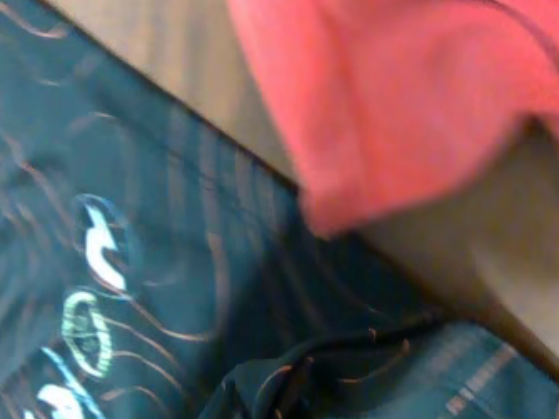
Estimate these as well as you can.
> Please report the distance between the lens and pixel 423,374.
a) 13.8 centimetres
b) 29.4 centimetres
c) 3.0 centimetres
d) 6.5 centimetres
a)
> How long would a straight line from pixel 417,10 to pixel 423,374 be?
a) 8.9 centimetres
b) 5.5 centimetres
a)
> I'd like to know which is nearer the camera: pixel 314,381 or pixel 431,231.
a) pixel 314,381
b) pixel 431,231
b)
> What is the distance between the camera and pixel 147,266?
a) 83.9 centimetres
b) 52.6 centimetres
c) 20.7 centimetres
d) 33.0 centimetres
c)
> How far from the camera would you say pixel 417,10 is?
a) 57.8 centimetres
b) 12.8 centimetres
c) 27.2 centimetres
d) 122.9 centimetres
b)
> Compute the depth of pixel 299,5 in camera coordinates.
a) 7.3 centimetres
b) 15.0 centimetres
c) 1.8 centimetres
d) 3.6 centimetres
b)
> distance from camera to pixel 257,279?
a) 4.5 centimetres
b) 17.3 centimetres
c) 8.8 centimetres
b)
